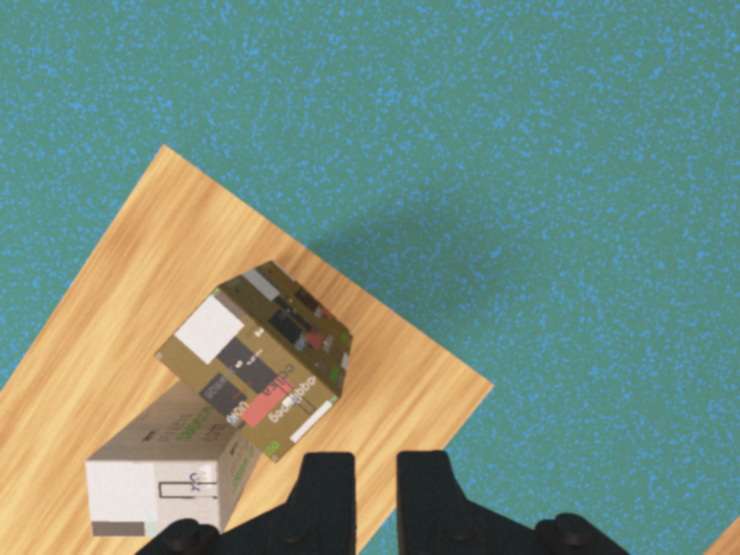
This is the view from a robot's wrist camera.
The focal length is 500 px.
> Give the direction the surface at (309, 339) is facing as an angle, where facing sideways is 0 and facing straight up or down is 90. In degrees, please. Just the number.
0
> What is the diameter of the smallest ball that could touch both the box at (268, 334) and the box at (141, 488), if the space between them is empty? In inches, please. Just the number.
0.9
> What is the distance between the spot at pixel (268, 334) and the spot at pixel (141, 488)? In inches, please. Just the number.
4.2
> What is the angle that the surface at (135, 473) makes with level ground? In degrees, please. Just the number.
0
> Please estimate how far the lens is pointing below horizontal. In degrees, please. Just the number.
82
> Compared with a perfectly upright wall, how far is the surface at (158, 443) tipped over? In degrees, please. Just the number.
0
